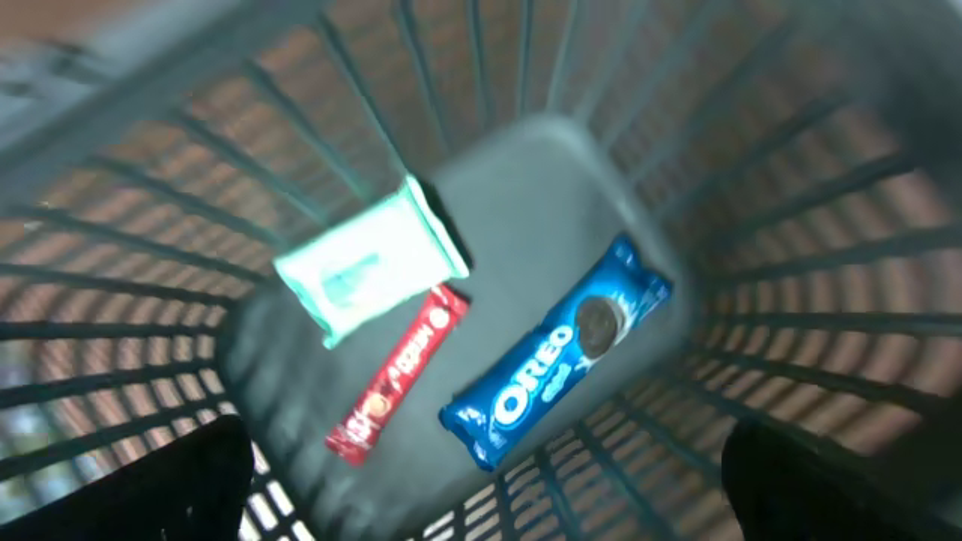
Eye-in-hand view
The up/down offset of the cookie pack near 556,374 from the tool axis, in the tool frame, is 15.8 cm down.
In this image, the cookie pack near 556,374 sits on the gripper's right.
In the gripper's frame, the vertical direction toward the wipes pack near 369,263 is down.
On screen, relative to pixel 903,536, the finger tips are higher.
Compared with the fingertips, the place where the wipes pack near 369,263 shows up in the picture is higher.
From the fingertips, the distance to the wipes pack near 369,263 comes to 29.8 cm.
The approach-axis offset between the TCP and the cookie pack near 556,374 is 22.3 cm.
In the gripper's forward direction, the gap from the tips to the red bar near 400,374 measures 24.0 cm.
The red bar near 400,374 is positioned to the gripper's left.
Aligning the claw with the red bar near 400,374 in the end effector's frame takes 6.6 cm left and 17.1 cm down.
